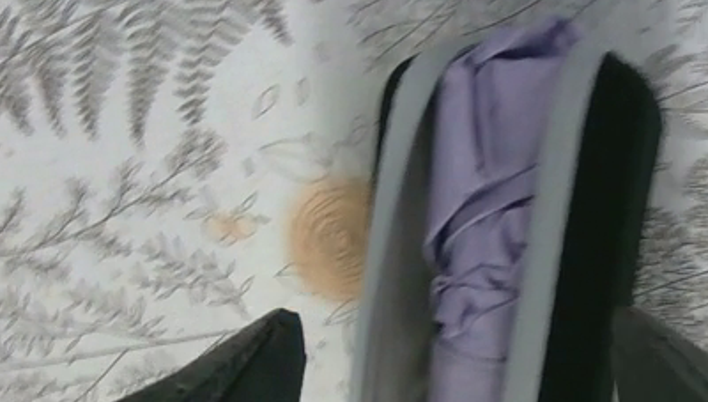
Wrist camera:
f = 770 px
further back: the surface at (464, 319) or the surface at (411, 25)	the surface at (411, 25)
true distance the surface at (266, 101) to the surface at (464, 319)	12.2cm
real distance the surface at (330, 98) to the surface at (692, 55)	12.6cm
